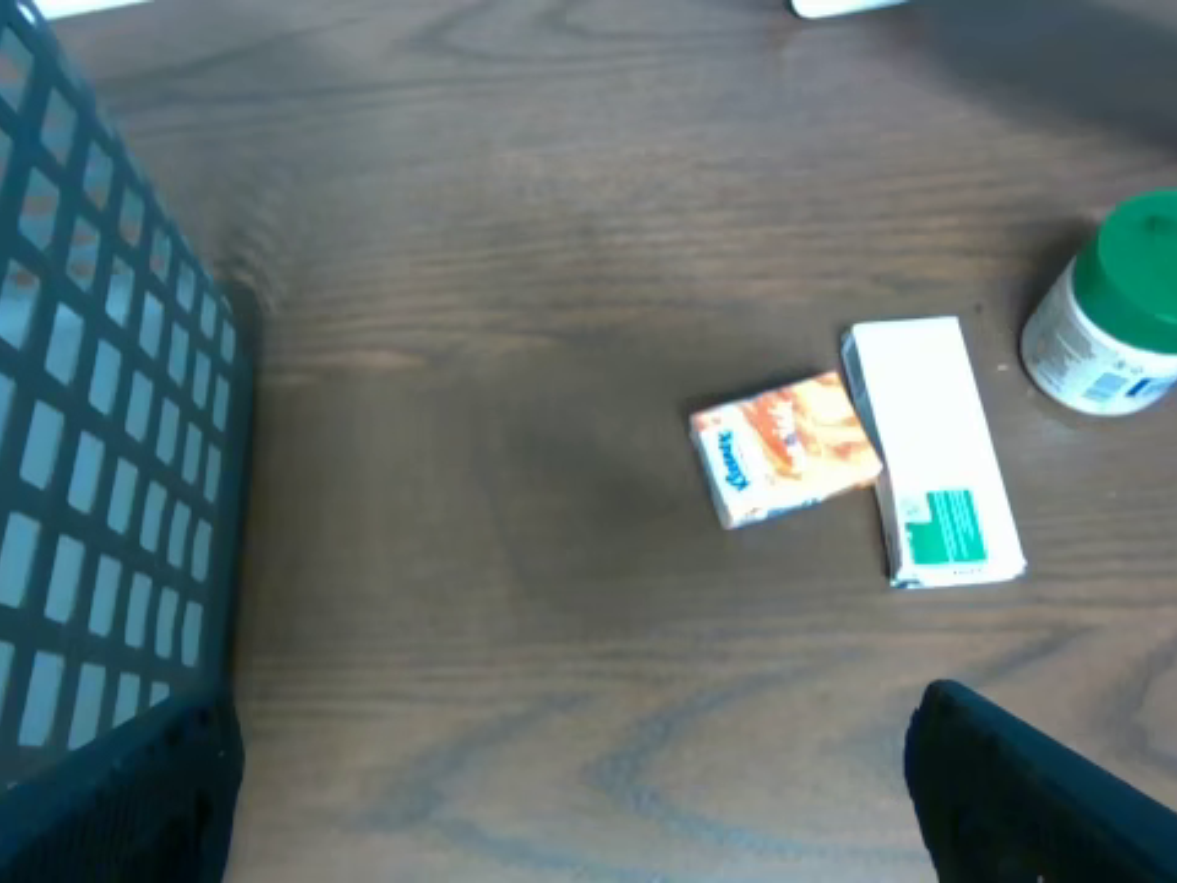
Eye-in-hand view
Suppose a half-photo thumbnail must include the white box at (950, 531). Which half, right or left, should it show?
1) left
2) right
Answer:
2
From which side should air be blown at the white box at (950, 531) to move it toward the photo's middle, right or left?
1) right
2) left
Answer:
1
